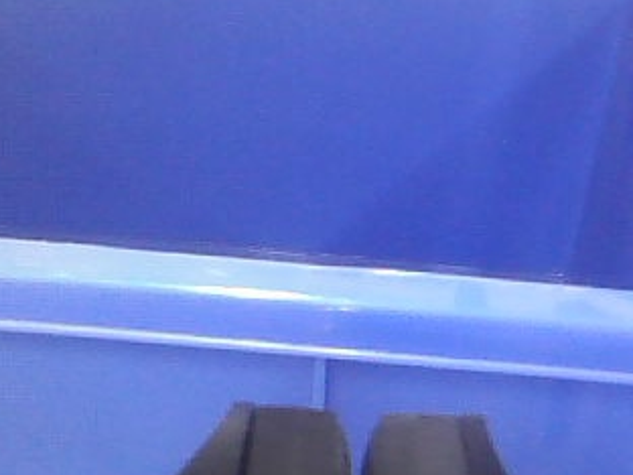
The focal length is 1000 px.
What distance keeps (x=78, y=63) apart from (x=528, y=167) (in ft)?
0.826

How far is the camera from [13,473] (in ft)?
0.831

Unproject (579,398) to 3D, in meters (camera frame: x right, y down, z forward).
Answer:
(0.060, 0.037, 0.227)

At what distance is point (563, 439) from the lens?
0.235m

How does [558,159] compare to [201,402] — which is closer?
[201,402]

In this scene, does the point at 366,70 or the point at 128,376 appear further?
the point at 366,70

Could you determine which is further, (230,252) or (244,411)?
(230,252)

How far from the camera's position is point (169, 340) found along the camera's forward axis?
0.710 feet

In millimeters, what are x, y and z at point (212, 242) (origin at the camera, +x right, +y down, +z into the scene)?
(-61, 3, 582)

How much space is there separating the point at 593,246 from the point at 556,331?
32.7 centimetres

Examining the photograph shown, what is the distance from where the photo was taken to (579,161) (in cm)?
54.7

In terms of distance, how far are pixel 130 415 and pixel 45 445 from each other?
2.5cm

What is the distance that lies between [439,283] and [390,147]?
1.106 ft

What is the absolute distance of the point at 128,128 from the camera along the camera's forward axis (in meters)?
0.556

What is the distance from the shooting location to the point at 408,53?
533mm

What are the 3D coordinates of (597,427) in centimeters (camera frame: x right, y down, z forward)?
(6.5, 4.4, 23.2)

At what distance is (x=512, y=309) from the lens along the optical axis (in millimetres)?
214

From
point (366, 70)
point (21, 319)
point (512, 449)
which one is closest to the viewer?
point (21, 319)

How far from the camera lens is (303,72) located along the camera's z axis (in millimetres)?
540

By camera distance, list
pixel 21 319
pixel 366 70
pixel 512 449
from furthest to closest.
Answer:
pixel 366 70, pixel 512 449, pixel 21 319

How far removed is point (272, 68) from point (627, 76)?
0.604ft

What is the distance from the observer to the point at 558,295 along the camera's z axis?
0.222 meters

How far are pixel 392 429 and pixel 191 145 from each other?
45.9cm
